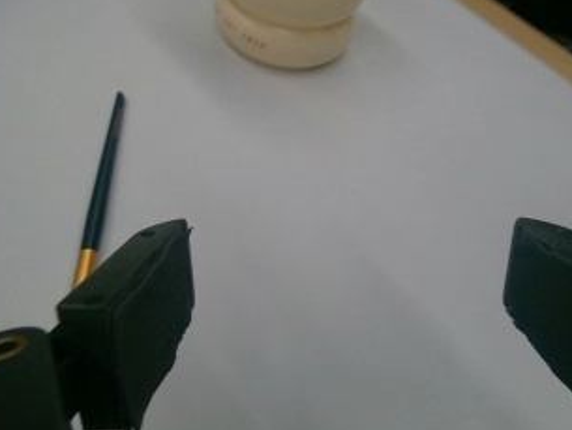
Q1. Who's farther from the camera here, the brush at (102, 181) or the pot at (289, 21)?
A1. As for the brush at (102, 181) and the pot at (289, 21), the farther away is the pot.

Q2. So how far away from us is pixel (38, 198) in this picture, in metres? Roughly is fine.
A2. From where the picture was taken, pixel (38, 198) is about 0.21 m away.

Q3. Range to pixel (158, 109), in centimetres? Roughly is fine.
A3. Pixel (158, 109) sits 25 cm from the camera.

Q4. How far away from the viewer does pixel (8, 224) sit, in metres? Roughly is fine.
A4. The distance from the camera to pixel (8, 224) is 0.20 m.

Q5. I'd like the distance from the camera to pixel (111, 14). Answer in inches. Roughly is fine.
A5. Pixel (111, 14) appears at a camera distance of 12 in.

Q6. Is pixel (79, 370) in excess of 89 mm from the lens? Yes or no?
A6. No

